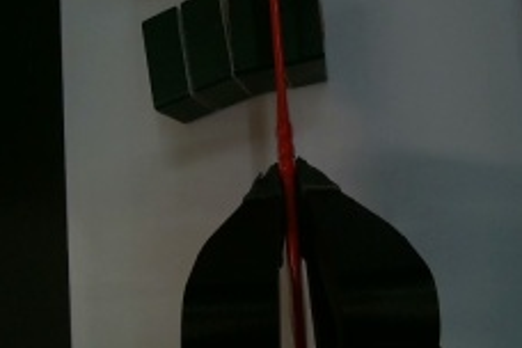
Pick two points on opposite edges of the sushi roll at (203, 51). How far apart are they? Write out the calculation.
True size: about 2.1 cm
Opposite edges: (187, 56), (227, 45)
Size in pixels = sqrt((227 - 187)^2 + (56 - 45)^2) = 41 px
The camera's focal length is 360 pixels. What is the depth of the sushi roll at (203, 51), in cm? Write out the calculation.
Depth = focal length * true size / size in pixels = 360 * 2.1 / 41 = 18.4 cm
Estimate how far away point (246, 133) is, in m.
0.21
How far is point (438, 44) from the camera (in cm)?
19.1
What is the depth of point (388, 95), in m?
0.20
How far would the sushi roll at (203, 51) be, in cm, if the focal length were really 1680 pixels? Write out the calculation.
Depth = focal length * true size / size in pixels = 1680 * 2.1 / 41 = 86.0 cm
